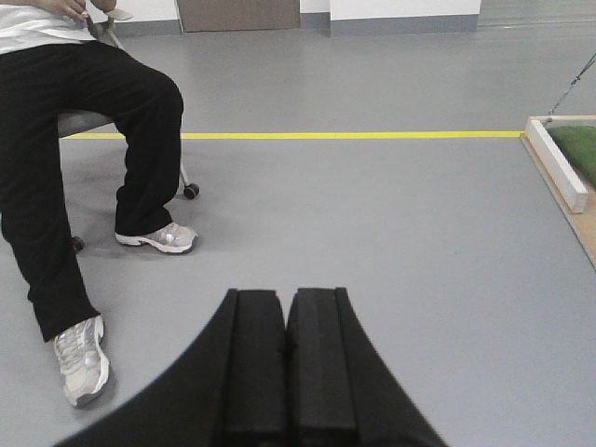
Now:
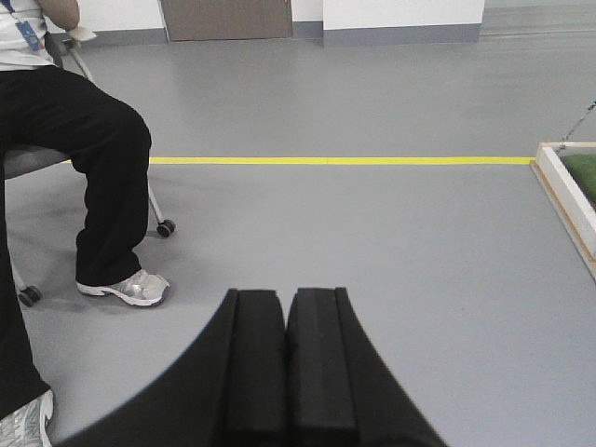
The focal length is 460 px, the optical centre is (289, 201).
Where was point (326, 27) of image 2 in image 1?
[333, 18]
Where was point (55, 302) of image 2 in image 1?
[96, 250]
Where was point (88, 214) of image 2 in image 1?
[128, 172]
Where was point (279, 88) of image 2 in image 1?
[289, 73]
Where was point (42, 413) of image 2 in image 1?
[96, 331]
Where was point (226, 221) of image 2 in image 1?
[245, 185]
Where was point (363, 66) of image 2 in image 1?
[368, 54]
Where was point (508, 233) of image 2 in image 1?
[498, 193]
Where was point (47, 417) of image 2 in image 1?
[100, 335]
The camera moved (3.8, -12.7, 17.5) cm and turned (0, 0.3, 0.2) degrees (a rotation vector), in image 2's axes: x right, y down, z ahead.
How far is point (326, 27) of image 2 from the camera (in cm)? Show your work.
Same point in image 1: (333, 18)
Lens distortion: small
Corrected for the turn = (333, 18) rotated by (0, -0.3, -0.2) degrees = (330, 18)
Parallax in y = 18 - 27 = -9 px, too small to triangulate
Depth ≈ 302.0 cm
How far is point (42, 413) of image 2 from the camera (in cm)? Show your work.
Same point in image 1: (96, 331)
Lens distortion: small
Corrected for the turn = (96, 331) rotated by (0, -0.3, -0.2) degrees = (94, 332)
Parallax in y = 332 - 413 = -81 px
Pixels from centre = 332 - 201 = 131 px
Depth = (focal length · move down - pixels from centre · move ahead) / parallax = (460 · (-12.7) - 131 · 17.5) / (-81) = (-5842 - 2292.5) / (-81) = -8134.5 / (-81) = 100.4 cm
